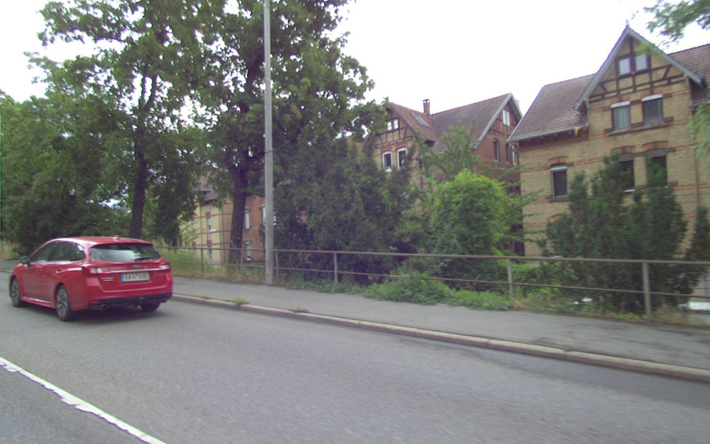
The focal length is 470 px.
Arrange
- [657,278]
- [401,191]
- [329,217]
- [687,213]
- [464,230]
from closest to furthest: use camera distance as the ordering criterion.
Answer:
[657,278] < [687,213] < [329,217] < [464,230] < [401,191]

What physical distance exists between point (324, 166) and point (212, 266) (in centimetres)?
438

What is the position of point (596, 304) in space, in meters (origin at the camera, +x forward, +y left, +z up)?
(7.93, -3.93, -1.31)

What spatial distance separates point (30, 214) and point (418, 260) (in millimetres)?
20377

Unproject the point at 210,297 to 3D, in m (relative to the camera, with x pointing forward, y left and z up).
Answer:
(10.32, 3.23, -1.65)

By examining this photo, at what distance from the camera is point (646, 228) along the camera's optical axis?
8.18 meters

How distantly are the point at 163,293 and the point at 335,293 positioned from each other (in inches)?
157

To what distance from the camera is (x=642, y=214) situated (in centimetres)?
928

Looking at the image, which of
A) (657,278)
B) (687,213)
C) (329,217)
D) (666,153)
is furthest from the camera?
(666,153)

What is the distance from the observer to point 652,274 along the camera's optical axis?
25.9ft

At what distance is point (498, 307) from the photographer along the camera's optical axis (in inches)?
324

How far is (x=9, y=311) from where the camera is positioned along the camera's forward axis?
9.36m

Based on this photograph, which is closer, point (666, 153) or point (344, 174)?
point (344, 174)

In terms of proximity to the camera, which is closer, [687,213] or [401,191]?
[687,213]

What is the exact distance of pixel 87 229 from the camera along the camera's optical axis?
83.7 feet

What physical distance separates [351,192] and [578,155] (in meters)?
20.0

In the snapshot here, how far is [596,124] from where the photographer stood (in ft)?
87.5

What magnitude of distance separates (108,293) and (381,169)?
753cm

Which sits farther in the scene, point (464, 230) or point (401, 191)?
point (401, 191)

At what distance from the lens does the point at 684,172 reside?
2415 centimetres

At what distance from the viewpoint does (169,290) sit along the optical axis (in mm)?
7722

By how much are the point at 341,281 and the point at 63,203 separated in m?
20.6

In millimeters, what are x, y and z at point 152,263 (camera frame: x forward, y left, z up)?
(7632, 3369, -675)
